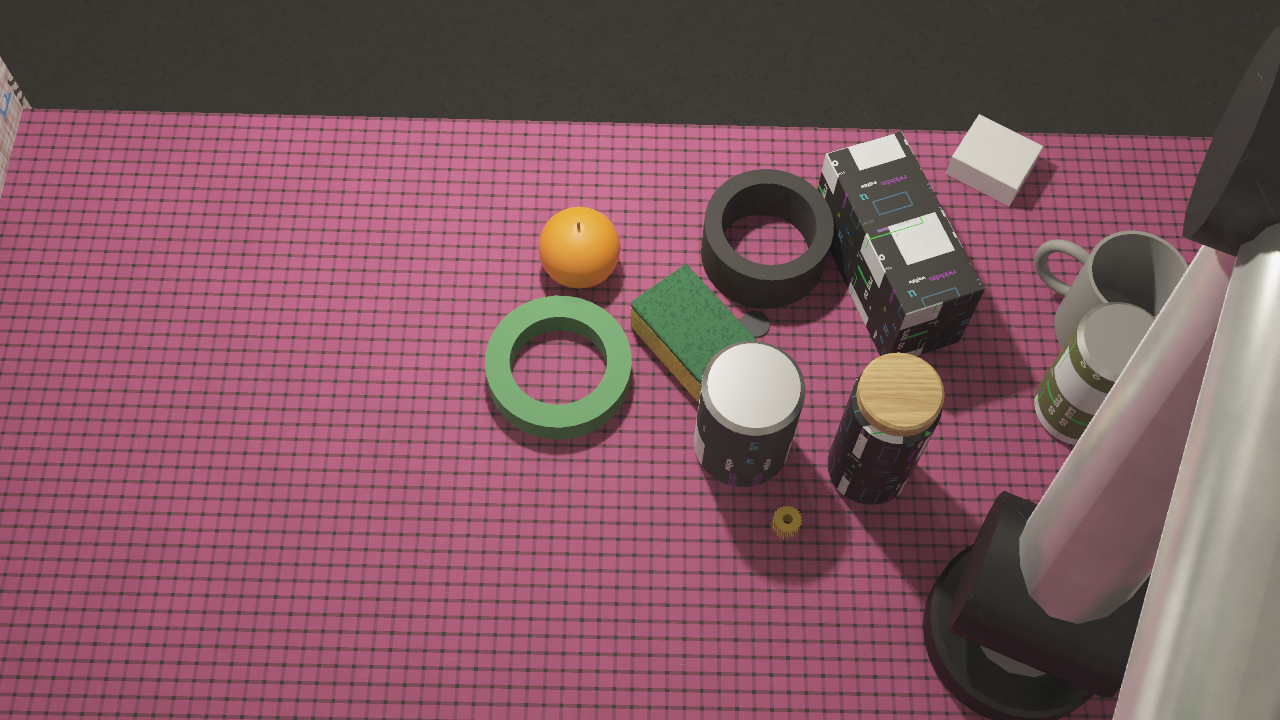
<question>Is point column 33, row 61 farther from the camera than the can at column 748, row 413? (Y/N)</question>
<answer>Y</answer>
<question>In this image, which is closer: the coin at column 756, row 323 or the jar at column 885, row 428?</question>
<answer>The jar</answer>
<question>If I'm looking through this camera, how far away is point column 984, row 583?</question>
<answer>Approx. 0.910 metres</answer>
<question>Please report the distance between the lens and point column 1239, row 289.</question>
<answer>Approx. 0.610 metres</answer>
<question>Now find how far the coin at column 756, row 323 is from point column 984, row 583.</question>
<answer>Approx. 0.323 metres</answer>
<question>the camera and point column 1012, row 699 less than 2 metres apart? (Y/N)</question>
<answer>Y</answer>
